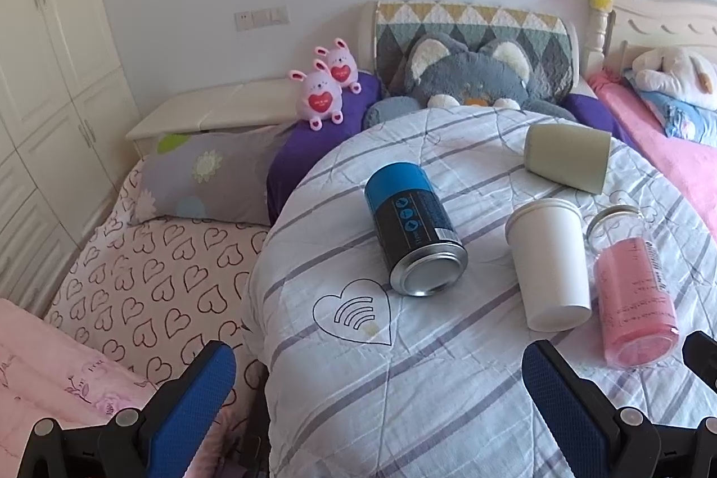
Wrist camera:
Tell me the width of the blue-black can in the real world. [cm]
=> ~5.9cm.
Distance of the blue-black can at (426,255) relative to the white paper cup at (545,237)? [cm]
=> ~9.9cm.
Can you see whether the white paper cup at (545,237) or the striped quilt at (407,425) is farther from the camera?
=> The white paper cup.
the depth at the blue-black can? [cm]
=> ~25.6cm.
